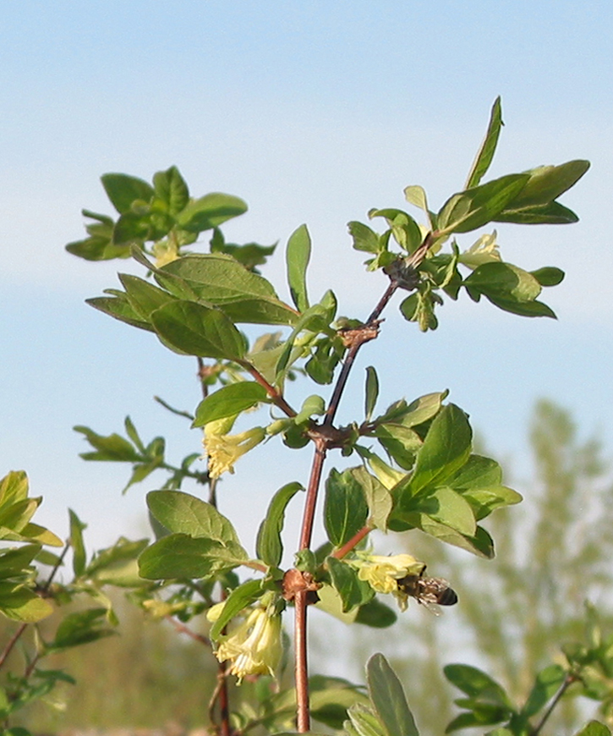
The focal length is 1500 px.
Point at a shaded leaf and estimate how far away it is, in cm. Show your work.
Pixel: (188, 557)
Opposite edges: (139, 561), (246, 553)
Apparent span = sqrt((246 - 139)^2 + (561 - 553)^2) = 107 px
True span: about 2.4 cm
Distance = focal length * true span / apparent span = 1500 * 2.4 / 107 = 33.6 cm
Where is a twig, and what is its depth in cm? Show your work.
Pixel: (311, 509)
Opposite edges: (298, 729), (426, 238)
Apparent span = sqrt((426 - 298)^2 + (729 - 238)^2) = 507 px
True span: about 11.0 cm
Distance = focal length * true span / apparent span = 1500 * 11.0 / 507 = 32.5 cm
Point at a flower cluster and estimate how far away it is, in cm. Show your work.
Pixel: (253, 645)
Opposite edges: (232, 673), (275, 612)
Apparent span = sqrt((275 - 232)^2 + (673 - 612)^2) = 75 px
True span: about 1.7 cm
Distance = focal length * true span / apparent span = 1500 * 1.7 / 75 = 34.0 cm
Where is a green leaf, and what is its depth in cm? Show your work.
Pixel: (226, 288)
Opposite edges: (166, 265), (297, 315)
Apparent span = sqrt((297 - 166)^2 + (315 - 265)^2) = 140 px
True span: about 3.2 cm
Distance = focal length * true span / apparent span = 1500 * 3.2 / 140 = 34.3 cm
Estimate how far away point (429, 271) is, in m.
0.351
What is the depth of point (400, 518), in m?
0.324
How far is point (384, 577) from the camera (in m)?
0.325
